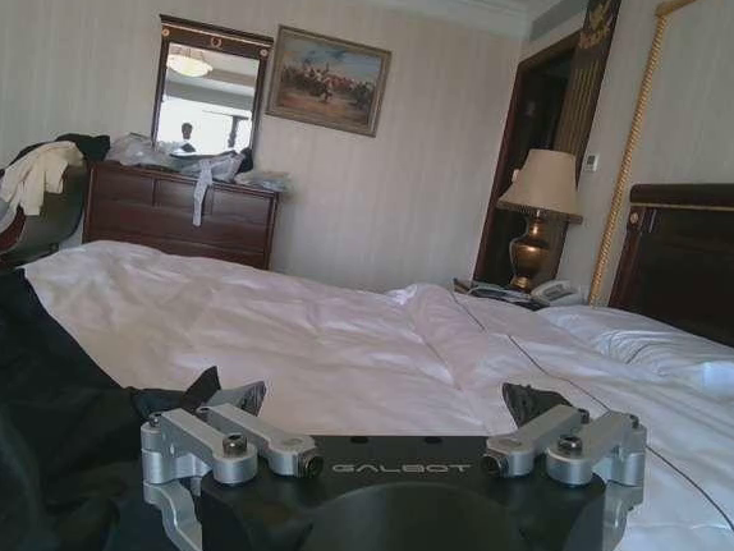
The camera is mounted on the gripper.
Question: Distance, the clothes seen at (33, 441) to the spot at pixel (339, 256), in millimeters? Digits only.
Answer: 3449

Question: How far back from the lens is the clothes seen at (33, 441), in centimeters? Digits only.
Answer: 41.6

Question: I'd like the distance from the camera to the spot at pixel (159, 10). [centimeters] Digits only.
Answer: 338.6

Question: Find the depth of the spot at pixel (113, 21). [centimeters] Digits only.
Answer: 335.6

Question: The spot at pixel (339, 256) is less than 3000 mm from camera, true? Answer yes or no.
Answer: No.

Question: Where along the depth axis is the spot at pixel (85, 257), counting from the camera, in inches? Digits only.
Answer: 57.1

